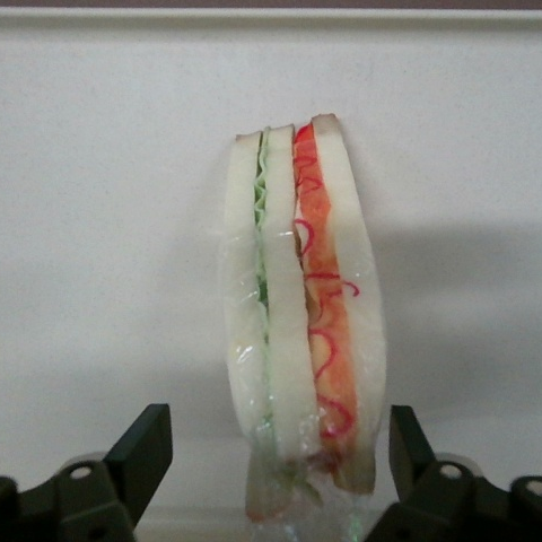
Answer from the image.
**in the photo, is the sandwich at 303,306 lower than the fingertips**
No

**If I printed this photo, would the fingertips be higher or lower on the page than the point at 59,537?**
Higher

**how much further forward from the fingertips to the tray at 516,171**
0.053 m

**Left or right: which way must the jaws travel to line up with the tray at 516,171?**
Right

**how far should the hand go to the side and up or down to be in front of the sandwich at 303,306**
Right: 0.008 m, then up: 0.048 m

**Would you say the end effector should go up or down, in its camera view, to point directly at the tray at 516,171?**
Up

